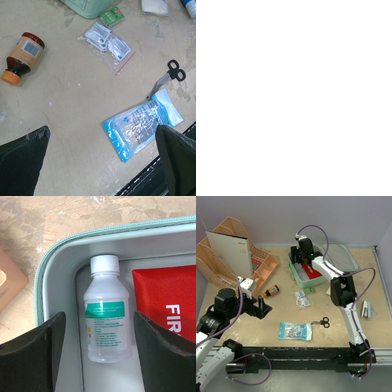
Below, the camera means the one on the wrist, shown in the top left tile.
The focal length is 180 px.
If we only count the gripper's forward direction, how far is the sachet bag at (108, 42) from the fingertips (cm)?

29.5 cm

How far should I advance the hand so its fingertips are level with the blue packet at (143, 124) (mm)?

139 mm

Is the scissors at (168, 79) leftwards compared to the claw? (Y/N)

N

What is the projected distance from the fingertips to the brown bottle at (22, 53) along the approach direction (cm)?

19.0 cm

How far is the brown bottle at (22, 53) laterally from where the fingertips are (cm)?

left by 15.8 cm

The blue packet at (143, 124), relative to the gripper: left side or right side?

right

